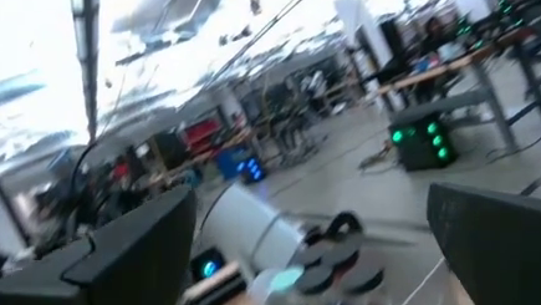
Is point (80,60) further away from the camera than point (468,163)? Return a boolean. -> true
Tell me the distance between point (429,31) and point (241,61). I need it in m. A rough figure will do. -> Just about 2.5 m.
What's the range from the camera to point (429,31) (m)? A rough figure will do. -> 3.6 m or so.
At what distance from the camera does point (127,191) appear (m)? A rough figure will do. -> 0.7 m or so.
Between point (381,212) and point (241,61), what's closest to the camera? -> Point (381,212) is closer to the camera.
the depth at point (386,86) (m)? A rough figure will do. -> Estimated at 3.9 m.
